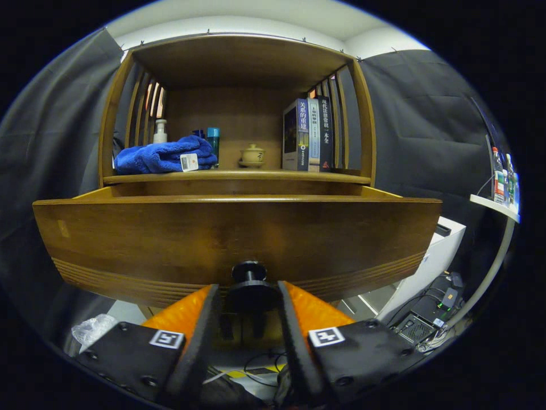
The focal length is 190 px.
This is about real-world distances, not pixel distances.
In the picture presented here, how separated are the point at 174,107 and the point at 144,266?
70.8cm

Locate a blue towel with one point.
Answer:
[161, 156]

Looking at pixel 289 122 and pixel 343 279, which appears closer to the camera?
pixel 343 279

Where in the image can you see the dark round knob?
(249,285)

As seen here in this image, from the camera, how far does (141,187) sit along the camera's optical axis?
0.289 meters

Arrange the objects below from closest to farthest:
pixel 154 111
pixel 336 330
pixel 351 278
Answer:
pixel 336 330 → pixel 351 278 → pixel 154 111

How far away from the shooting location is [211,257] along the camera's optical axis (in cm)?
13.5

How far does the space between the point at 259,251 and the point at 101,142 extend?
36.2 cm

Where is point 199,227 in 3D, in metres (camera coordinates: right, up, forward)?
(-0.053, -0.019, 0.127)

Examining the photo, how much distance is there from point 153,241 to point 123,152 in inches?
11.91

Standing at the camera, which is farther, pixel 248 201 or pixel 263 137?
pixel 263 137

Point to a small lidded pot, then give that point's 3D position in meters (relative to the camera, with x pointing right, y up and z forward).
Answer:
(252, 154), at (-0.060, 0.181, 0.563)

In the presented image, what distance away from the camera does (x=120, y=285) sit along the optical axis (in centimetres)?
12.4

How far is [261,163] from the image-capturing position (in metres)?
0.584

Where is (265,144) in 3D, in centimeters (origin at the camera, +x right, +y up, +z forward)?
(-2.3, 25.9, 66.1)

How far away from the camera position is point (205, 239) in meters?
0.131

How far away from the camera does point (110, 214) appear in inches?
4.28

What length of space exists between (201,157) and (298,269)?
0.325 metres

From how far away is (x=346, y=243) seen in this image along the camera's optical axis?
0.519ft

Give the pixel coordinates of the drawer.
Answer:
(96, 195)

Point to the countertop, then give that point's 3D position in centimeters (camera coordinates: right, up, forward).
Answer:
[235,177], at (-6.2, 5.4, 30.6)

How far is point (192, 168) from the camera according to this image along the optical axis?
33.4 cm
